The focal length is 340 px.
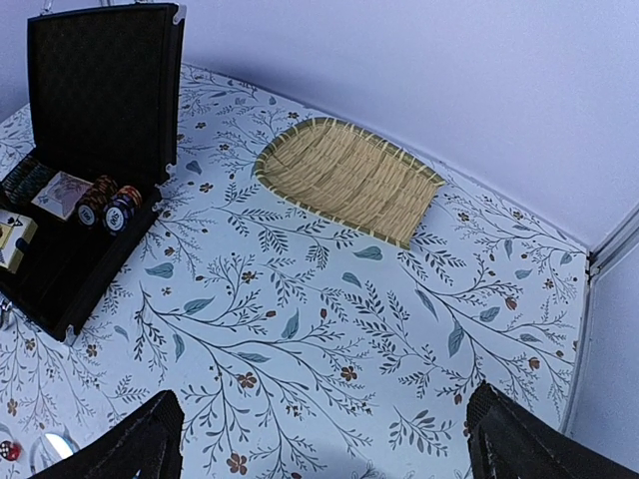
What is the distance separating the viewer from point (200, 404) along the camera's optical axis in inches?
10.22

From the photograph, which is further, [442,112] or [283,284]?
[442,112]

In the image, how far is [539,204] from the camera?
0.436 metres

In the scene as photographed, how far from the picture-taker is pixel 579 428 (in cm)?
27.5

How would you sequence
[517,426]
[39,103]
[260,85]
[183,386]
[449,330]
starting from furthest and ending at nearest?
[260,85], [39,103], [449,330], [183,386], [517,426]

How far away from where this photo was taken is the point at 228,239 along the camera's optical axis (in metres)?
0.365

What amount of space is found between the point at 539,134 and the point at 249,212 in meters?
0.388

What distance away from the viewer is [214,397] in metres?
0.264

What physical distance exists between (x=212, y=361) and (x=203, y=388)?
2.7 centimetres

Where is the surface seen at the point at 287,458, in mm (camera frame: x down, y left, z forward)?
(182, 28, 239)

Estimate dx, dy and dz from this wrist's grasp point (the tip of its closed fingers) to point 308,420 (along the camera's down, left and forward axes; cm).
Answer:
(10.3, 1.2, 16.7)

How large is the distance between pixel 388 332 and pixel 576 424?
27.7 cm

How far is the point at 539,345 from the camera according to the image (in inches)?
12.12

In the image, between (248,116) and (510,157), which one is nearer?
(510,157)

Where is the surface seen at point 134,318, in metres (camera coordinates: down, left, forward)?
(0.082, 0.187, 0.299)

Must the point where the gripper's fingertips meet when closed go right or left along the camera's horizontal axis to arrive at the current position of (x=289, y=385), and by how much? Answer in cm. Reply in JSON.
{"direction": "left", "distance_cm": 2.9}

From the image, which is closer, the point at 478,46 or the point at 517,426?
the point at 517,426

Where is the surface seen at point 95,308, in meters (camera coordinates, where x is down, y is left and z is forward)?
(0.075, 0.238, 0.299)

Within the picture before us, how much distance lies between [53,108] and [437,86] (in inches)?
21.83

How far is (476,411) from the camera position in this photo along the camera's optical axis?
87mm

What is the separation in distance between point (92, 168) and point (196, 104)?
222mm

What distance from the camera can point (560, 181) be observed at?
1.288 feet

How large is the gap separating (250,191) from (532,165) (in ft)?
1.266

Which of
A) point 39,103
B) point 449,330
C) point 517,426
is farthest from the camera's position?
point 39,103

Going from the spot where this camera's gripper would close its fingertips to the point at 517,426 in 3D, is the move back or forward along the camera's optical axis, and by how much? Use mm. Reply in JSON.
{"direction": "back", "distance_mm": 28}

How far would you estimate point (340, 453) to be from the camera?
0.244 m

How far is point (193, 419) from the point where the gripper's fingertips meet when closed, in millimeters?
219
